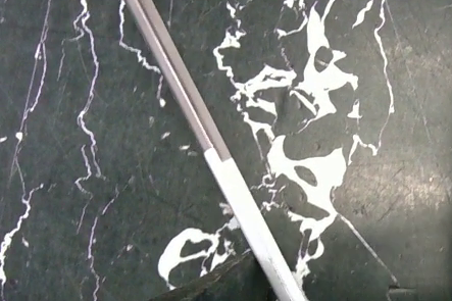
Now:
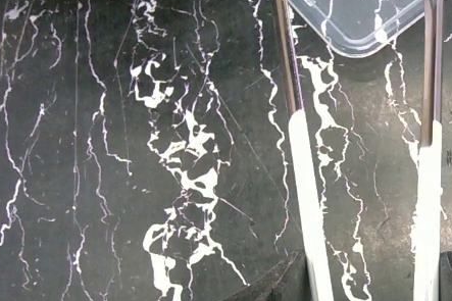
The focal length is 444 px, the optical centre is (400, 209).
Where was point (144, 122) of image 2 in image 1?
[216, 3]
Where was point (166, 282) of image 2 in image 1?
out of view
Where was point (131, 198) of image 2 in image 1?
[152, 156]
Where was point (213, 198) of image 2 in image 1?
[327, 211]
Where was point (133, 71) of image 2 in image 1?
out of view
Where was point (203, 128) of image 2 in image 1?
[339, 58]
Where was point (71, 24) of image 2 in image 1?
out of view
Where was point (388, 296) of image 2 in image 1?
out of view
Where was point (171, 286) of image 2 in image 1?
out of view
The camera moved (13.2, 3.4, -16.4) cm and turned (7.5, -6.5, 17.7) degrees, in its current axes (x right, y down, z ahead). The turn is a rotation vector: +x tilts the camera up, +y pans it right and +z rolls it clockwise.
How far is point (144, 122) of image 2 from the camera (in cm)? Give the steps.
In image 1: (216, 3)
Lens distortion: small
Without the rotation = (216, 3) rotated by (-7.5, 6.5, -17.7) degrees = (238, 128)
Shift in x = 238 - 144 = 94 px
Pixels from centre = 238 - 400 = -162 px
Depth = (focal length · move right - pixels from centre · move ahead) / shift = (444 · 13.2 - (-162) · (-16.4)) / 94 = (5860.8 - 2656.8) / 94 = 3204 / 94 = 34.1 cm
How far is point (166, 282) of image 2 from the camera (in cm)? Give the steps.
In image 1: out of view, so can't triangulate
Estimated depth ≈ 31.0 cm
